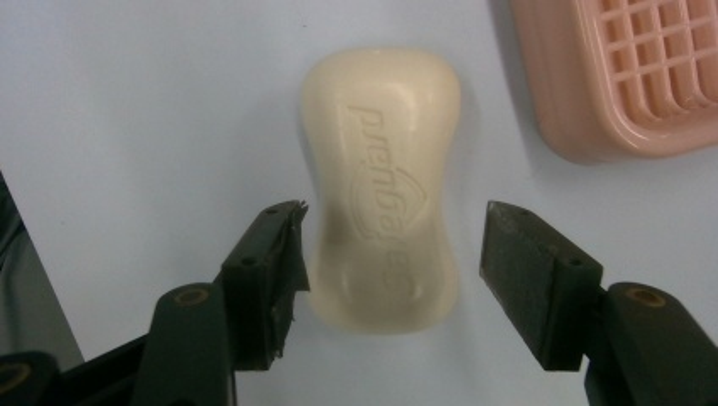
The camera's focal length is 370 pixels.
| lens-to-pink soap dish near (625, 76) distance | 10.4 centimetres |
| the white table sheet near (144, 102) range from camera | 13.7 centimetres |
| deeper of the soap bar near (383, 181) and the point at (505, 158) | the point at (505, 158) |
